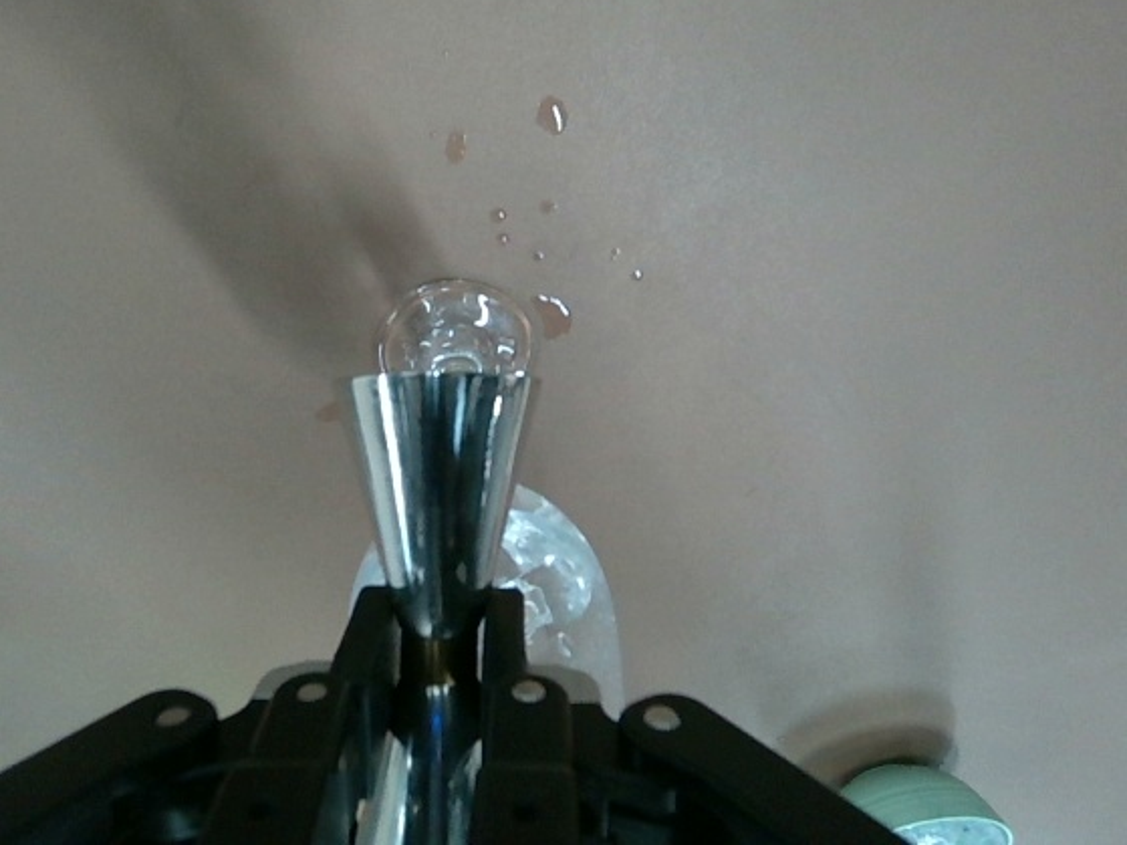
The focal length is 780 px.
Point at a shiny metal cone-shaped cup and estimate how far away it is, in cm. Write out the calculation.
Location: (434, 436)
Opposite edges: (439, 374), (439, 638)
Size in the image = 638 - 374 = 264 px
Real size ≈ 4.9 cm
Depth = focal length * real size / size in the image = 780 * 4.9 / 264 = 14.5 cm
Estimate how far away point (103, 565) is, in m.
0.402
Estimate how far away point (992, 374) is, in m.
0.376
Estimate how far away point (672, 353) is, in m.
0.353
